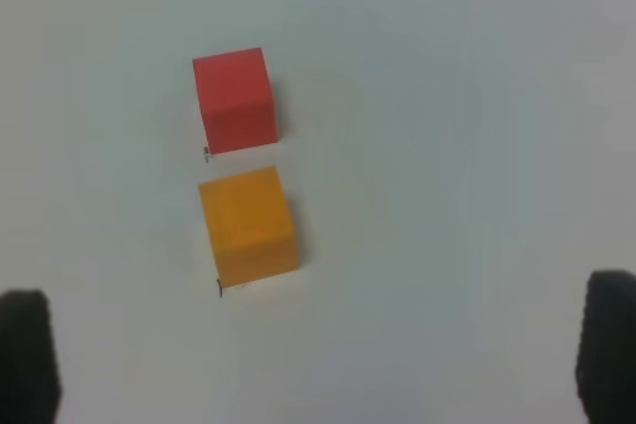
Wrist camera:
The breadth of the red block is about 4.0cm.
The span of the orange cube @ (x=249, y=220) from edge to edge is 4.0cm.
